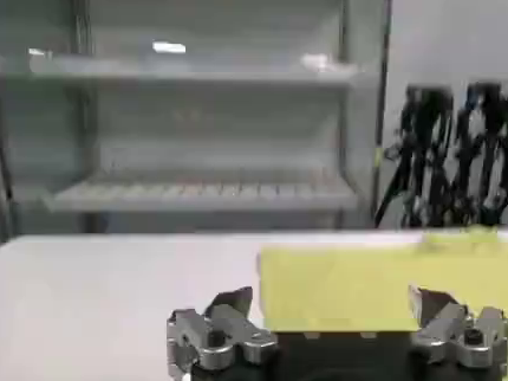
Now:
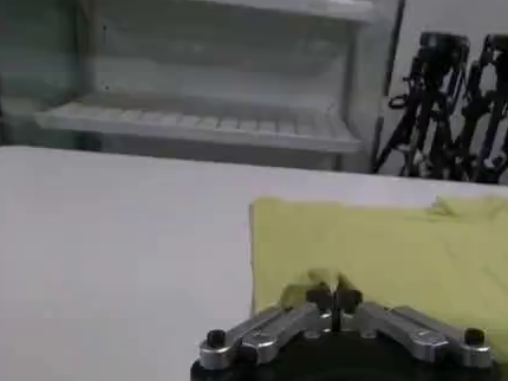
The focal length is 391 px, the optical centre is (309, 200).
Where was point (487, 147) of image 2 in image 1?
[485, 187]
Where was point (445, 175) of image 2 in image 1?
[447, 219]
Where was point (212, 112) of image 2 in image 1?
[213, 181]
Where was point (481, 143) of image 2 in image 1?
[478, 184]
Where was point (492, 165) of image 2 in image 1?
[491, 204]
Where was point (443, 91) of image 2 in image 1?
[434, 139]
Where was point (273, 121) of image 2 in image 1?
[273, 184]
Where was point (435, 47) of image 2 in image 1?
[421, 100]
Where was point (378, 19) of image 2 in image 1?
[364, 79]
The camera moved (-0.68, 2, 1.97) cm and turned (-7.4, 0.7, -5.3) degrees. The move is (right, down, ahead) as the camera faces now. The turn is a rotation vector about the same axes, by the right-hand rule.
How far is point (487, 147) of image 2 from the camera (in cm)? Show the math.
Same point in image 1: (485, 187)
Lens distortion: small
Without the rotation = (485, 187) rotated by (7.4, -0.7, 5.3) degrees = (484, 153)
Shift in y = 153 - 147 = 6 px, too small to triangulate
Depth ≈ 139.2 cm
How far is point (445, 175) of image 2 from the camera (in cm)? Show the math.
Same point in image 1: (447, 219)
Lens distortion: small
Without the rotation = (447, 219) rotated by (7.4, -0.7, 5.3) degrees = (442, 181)
Shift in y = 181 - 175 = 6 px, too small to triangulate
Depth ≈ 131.0 cm
